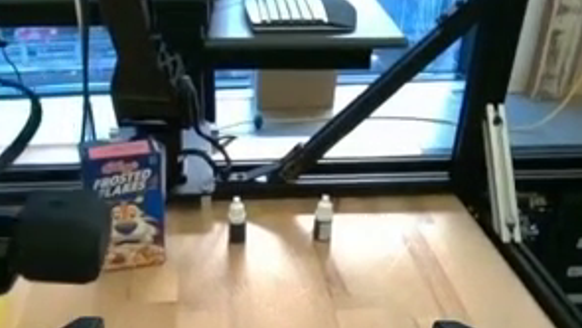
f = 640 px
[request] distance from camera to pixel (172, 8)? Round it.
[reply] Roughly 111cm.
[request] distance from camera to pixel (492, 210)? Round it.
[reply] Roughly 73cm.
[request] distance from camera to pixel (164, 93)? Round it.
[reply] Roughly 66cm.
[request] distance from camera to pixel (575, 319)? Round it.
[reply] Roughly 58cm.
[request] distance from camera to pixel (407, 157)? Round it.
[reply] Roughly 83cm.
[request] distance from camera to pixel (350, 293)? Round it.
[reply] Roughly 60cm.
